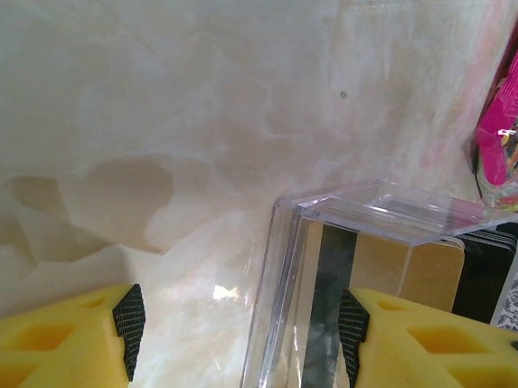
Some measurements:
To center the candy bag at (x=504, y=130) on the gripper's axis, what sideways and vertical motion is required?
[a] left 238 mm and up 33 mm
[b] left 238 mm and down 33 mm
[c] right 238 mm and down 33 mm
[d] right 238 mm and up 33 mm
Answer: c
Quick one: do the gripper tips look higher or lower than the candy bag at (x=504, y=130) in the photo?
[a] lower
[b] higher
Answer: a
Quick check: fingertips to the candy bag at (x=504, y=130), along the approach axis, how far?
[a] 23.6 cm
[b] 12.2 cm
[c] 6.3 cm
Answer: a
